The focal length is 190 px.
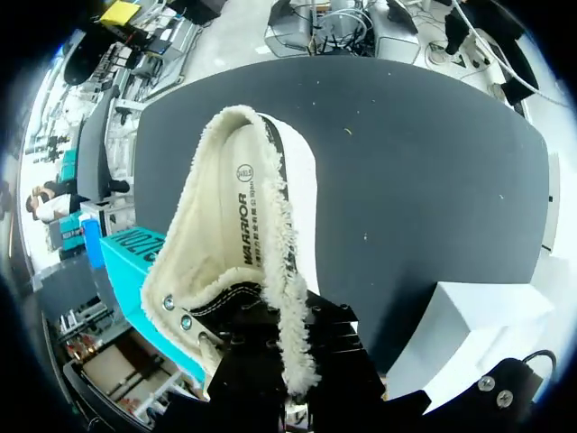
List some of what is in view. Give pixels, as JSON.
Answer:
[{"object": "cream fleece-lined shoe", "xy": [230, 235]}]

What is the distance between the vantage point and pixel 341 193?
0.282 meters

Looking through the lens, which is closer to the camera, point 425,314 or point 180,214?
point 180,214

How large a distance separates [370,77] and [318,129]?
0.134 m

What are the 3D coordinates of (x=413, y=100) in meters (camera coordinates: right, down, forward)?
(0.192, -0.194, 0.215)

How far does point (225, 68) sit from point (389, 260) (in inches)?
60.82

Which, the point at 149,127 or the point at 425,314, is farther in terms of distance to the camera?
the point at 149,127

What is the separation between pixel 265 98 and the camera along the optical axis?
0.923 feet

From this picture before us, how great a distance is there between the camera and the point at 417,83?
20.3cm

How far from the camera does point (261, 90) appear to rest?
0.280m

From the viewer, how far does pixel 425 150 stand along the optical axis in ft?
0.751

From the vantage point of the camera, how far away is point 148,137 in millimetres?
386

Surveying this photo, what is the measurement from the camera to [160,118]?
0.362 meters

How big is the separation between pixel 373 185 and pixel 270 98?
0.225m

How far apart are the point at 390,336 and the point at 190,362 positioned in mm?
471

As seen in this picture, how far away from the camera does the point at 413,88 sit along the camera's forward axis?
0.209 m

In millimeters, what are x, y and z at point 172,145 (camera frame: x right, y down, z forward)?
(-287, -180, 359)

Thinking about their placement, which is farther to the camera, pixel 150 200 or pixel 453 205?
pixel 150 200
